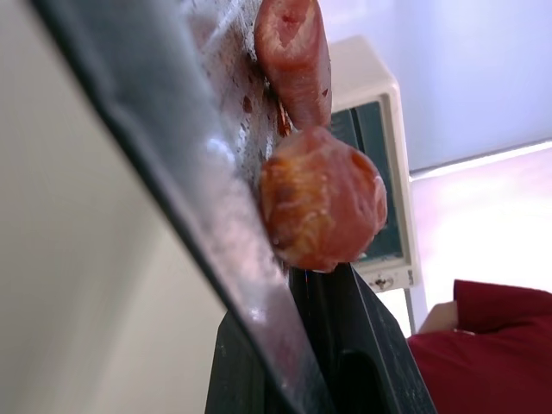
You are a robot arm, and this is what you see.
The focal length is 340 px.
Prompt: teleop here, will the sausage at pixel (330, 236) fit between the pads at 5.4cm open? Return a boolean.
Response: true

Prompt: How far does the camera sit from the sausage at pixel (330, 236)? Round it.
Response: 0.06m or so.

